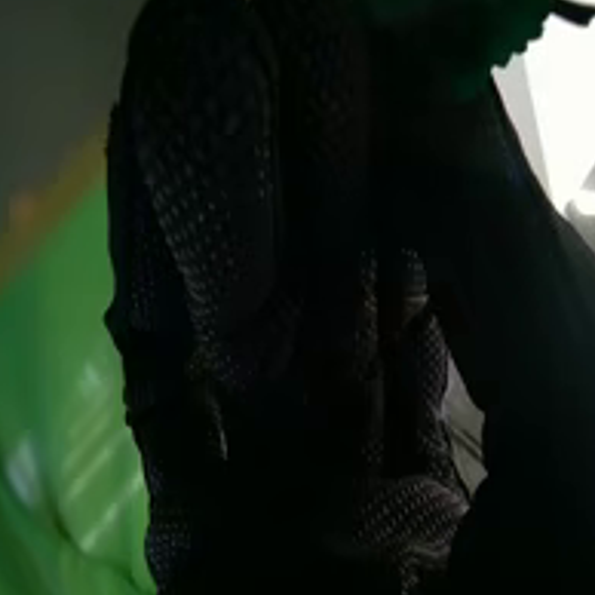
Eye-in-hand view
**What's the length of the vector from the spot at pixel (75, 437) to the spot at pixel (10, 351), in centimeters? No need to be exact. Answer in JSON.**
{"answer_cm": 25}

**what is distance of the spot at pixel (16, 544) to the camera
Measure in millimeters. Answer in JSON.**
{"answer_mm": 1168}

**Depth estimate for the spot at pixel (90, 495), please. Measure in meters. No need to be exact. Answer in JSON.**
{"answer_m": 1.24}

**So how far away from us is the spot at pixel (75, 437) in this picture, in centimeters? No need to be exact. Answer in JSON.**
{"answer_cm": 121}

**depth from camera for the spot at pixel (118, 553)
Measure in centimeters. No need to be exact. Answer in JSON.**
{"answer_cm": 128}

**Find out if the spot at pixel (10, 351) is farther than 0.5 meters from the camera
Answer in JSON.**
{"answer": true}

